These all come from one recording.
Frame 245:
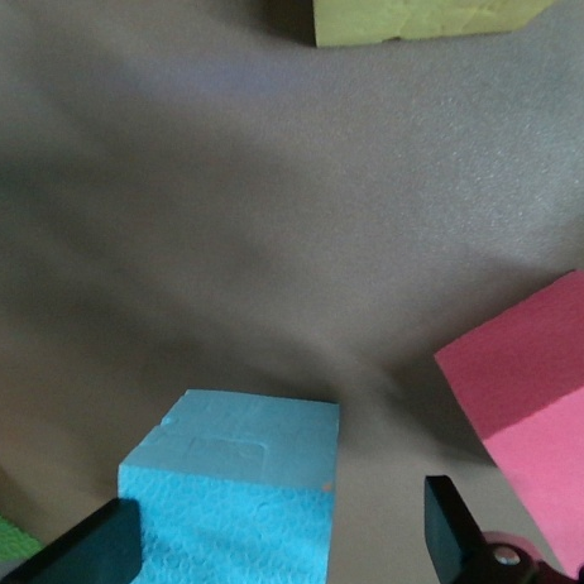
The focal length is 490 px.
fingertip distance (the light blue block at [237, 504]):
3 centimeters
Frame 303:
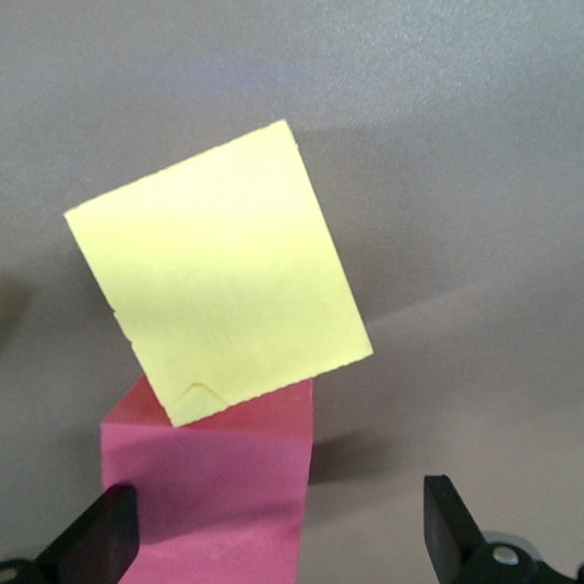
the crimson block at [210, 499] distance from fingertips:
3 centimeters
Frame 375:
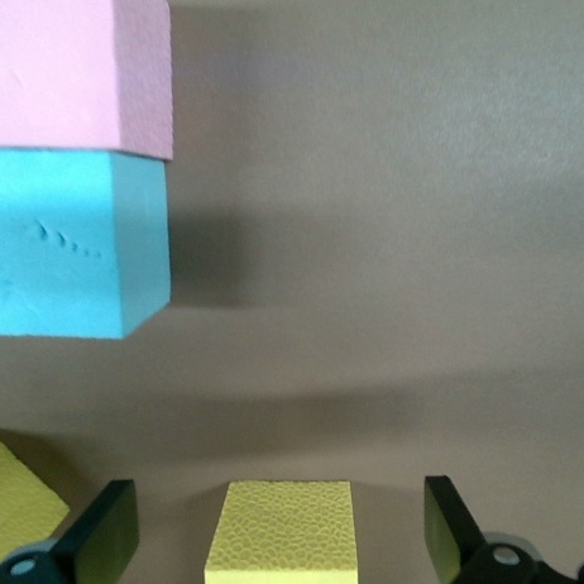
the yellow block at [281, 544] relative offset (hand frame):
Left 0 centimeters, down 5 centimeters, forward 4 centimeters
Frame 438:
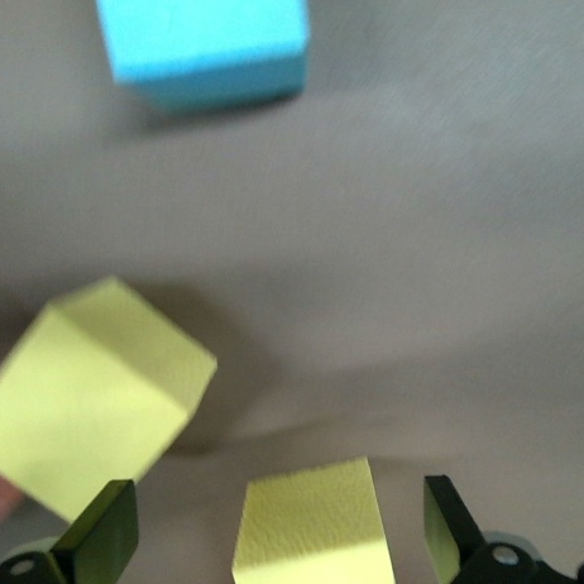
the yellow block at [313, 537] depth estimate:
19 centimeters
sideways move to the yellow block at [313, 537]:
Right 1 centimeter
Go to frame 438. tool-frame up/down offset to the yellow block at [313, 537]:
Down 3 centimeters
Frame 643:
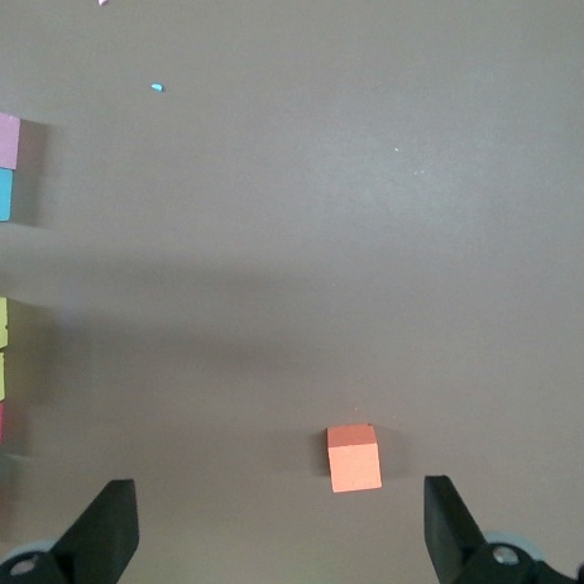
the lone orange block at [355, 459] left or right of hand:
Right
